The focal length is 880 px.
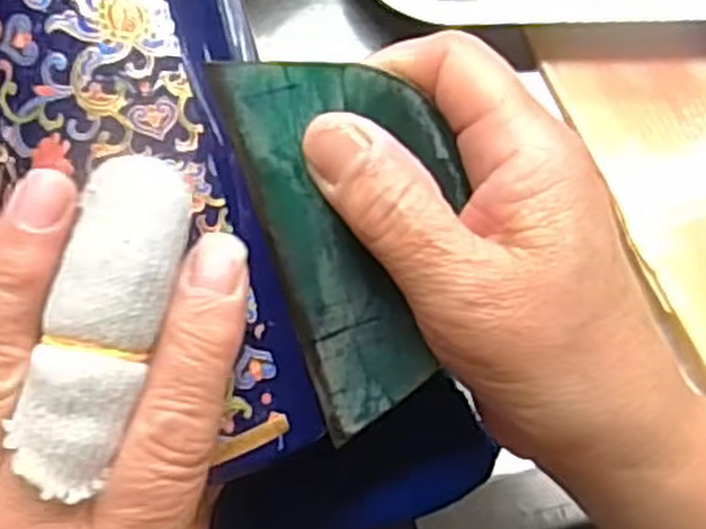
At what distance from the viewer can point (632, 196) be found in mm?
351

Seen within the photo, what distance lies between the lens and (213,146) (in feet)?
0.70

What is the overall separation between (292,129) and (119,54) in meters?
0.04

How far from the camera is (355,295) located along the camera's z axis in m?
0.23

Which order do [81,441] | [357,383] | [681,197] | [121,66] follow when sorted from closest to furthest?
[81,441] → [121,66] → [357,383] → [681,197]

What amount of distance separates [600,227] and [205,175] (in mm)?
96

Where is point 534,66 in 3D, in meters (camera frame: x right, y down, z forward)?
(0.076, -0.083, 0.366)

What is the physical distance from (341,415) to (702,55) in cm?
23.9

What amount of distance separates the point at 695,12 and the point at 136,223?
26.8 cm

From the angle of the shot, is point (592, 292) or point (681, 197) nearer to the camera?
point (592, 292)

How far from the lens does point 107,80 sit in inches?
8.00

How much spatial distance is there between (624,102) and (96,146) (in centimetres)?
23.7

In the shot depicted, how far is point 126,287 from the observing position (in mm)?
184

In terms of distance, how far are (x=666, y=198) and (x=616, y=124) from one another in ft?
0.12

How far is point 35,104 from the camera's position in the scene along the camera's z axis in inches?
7.99

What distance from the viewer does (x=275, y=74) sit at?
0.22 metres

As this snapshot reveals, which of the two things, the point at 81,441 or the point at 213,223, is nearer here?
the point at 81,441

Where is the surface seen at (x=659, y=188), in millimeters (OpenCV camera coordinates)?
(123, -31, 353)

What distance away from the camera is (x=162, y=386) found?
7.54 inches

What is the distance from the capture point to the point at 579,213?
8.24 inches

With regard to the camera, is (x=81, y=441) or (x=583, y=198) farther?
(x=583, y=198)

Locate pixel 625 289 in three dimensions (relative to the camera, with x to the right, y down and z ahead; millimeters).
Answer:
(66, 6, 212)

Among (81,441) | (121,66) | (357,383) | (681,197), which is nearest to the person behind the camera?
(81,441)
